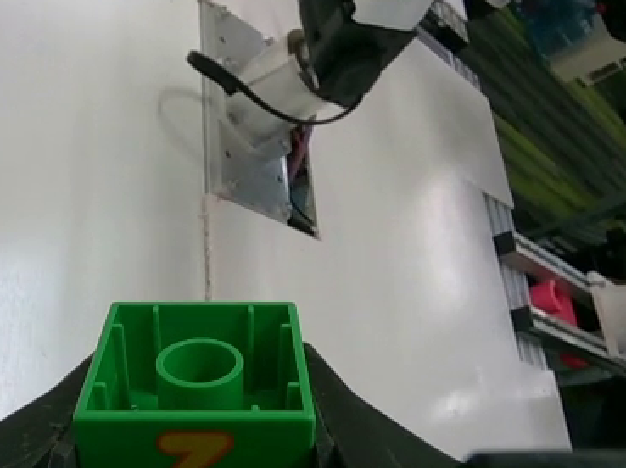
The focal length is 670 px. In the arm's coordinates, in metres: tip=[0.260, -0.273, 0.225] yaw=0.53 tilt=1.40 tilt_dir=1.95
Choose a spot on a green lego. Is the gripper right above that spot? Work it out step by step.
Green lego: at (175, 438)
Spot straight below the gripper: (210, 356)
Offset right in the picture ≈ -0.032 m
Offset up in the picture ≈ -0.030 m
Picture right, in the arm's axes = (cos(yaw), sin(yaw)) = (cos(0.53), sin(0.53)) = (0.863, 0.506)
Picture up, in the arm's axes = (-sin(yaw), cos(yaw)) = (-0.506, 0.863)
Move = offset right * picture right + offset up * picture up = -0.032 * (0.863, 0.506) + (-0.030) * (-0.506, 0.863) = (-0.012, -0.042) m
Target = tip + move = (0.260, -0.273) + (-0.012, -0.042) = (0.248, -0.315) m
Distance to move = sqrt((-0.012)^2 + (-0.042)^2) = 0.044 m
Lined up (within 0.02 m)? 0.044 >= 0.02, so no
